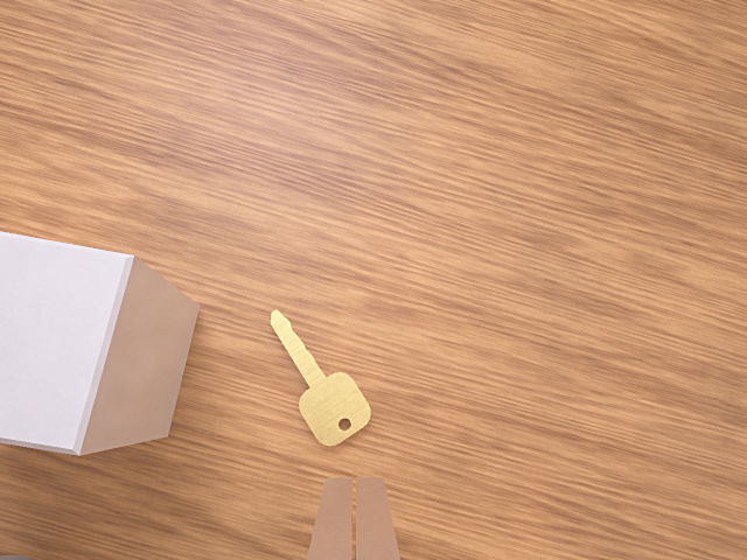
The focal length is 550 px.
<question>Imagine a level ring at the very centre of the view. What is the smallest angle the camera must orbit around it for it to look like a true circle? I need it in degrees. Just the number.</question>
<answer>13</answer>
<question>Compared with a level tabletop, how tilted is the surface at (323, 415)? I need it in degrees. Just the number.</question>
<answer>0</answer>
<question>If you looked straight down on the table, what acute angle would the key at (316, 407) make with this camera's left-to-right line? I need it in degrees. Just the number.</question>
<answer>57</answer>
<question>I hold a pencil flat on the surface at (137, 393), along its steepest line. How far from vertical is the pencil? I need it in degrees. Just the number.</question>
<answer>0</answer>
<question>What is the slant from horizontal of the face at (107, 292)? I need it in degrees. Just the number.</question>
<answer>0</answer>
